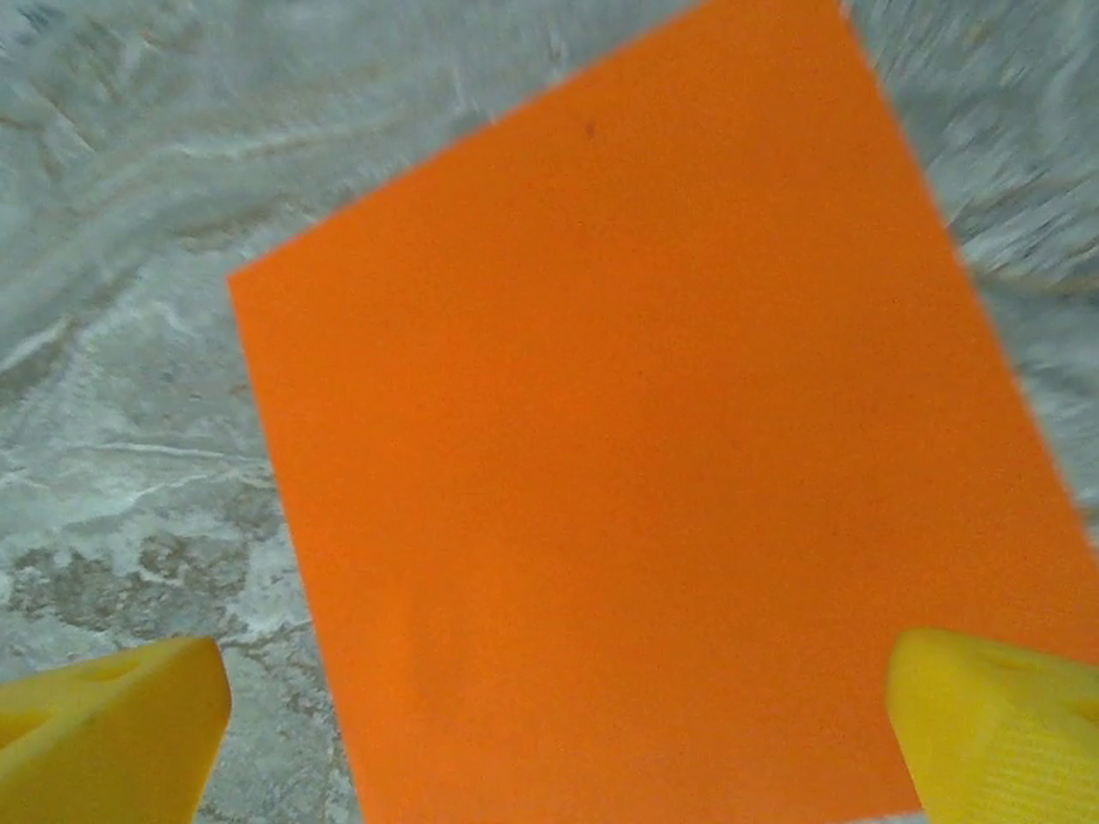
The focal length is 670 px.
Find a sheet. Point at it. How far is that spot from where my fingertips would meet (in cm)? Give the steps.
Where the fingertips would meet: at (559, 666), depth ≈ 9.3 cm
Sheet: at (636, 447), depth ≈ 17.0 cm
Forward = object depth - fingertip depth = 17.0 - 9.3 = 7.7 cm
Right of the fingertips ≈ 2.0 cm
Down from the fingertips ≈ -2.7 cm
Straight-line distance = √(forward² + right² + down²) = √(7.7² + 2.0² + (-2.7)²) = 8.4 cm
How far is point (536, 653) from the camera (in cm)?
17.7
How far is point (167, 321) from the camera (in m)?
0.234
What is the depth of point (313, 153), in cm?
21.3
